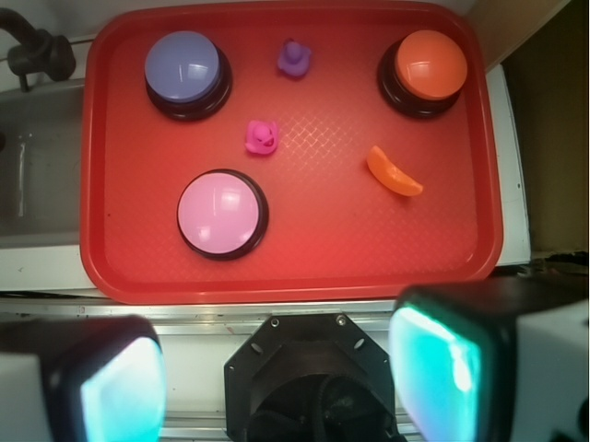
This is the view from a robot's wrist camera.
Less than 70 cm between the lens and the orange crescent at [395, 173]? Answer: Yes.
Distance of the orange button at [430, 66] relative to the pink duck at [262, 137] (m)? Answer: About 0.175 m.
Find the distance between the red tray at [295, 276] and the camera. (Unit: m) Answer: About 0.301 m.
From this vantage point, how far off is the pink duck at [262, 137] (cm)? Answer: About 28.6 cm.
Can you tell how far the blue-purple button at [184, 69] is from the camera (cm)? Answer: About 27.8 cm.
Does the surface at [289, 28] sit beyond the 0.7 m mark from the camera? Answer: No.
